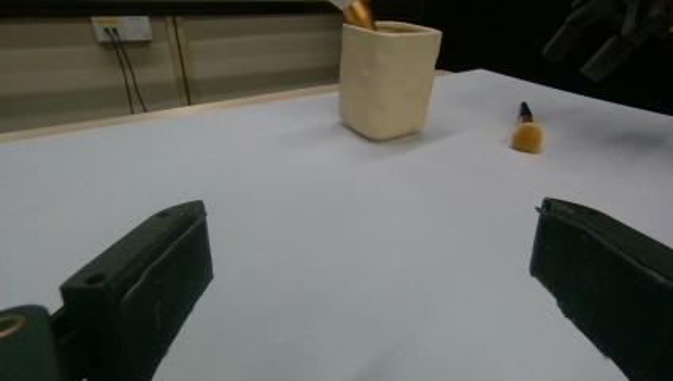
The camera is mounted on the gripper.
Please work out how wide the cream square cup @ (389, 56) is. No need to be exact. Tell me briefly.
Around 96 millimeters, I'd say.
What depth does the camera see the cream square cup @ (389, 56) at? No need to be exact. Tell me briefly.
318 millimeters, roughly.
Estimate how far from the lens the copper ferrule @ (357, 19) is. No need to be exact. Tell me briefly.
Roughly 342 millimeters.
